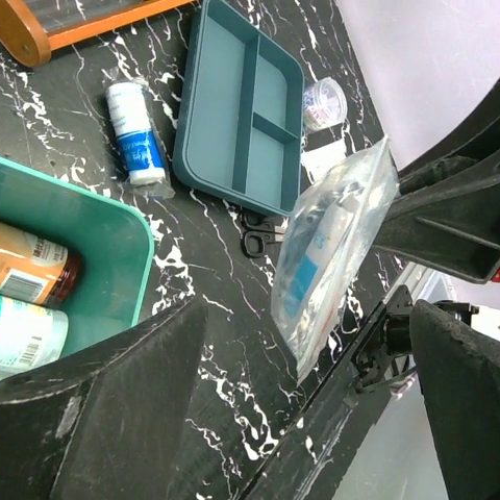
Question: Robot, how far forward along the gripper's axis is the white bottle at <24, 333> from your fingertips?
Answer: ~3.9 cm

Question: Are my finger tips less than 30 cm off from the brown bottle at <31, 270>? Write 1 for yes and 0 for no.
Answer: 1

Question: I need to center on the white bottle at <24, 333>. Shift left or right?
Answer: left

